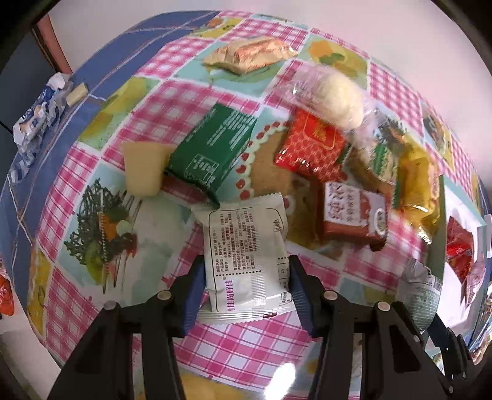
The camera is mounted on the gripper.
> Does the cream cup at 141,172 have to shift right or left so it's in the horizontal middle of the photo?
Right
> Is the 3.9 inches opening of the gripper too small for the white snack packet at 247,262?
Nope
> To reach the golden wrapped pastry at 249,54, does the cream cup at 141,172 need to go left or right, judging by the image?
Right
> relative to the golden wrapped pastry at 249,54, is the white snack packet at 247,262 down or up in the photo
Down
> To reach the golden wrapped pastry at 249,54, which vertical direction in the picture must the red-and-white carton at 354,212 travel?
Up
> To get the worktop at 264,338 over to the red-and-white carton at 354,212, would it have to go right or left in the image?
Right
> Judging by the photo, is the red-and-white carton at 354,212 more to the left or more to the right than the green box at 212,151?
Right
